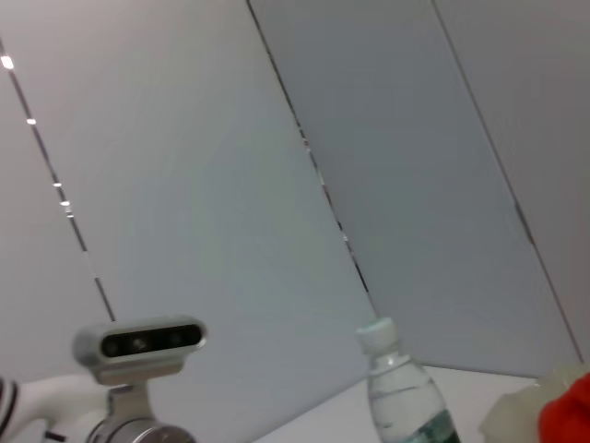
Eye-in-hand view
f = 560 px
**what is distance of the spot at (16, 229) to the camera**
77.1 centimeters

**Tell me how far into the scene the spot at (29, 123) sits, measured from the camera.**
80.0 centimeters

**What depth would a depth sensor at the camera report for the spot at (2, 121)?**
78.6 centimeters

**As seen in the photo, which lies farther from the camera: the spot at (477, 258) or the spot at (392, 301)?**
The spot at (392, 301)

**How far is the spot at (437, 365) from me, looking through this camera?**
86.1 centimeters

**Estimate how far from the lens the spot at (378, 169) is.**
81.5 centimeters

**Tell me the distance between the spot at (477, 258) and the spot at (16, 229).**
61.4 centimeters

